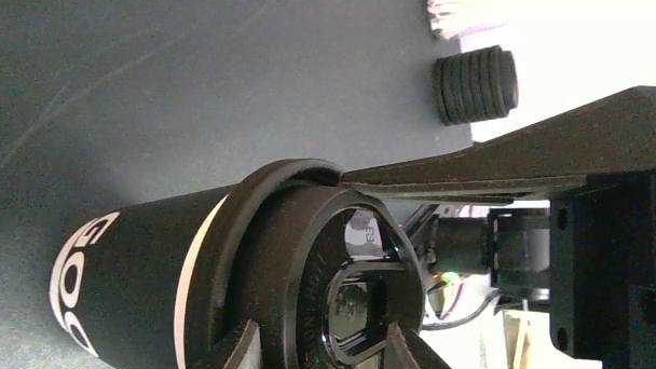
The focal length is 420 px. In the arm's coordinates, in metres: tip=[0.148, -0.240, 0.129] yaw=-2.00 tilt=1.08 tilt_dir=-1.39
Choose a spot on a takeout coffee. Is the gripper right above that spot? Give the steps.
Takeout coffee: at (147, 265)
Spot straight below the gripper: (301, 344)
Error right in the picture: about -0.011 m
Error up in the picture: about 0.017 m
Picture right, in the arm's axes = (cos(yaw), sin(yaw)) = (cos(-2.00), sin(-2.00)) = (-0.416, -0.909)
Picture up, in the arm's axes = (-sin(yaw), cos(yaw)) = (0.909, -0.416)
Move = error right * picture right + error up * picture up = -0.011 * (-0.416, -0.909) + 0.017 * (0.909, -0.416) = (0.020, 0.003) m
Goal = tip + move = (0.148, -0.240) + (0.020, 0.003) = (0.168, -0.237) m
Distance to move = sqrt(0.020^2 + 0.003^2) = 0.02022 m
Lined up (within 0.02 m)? 0.02022 >= 0.02, so no
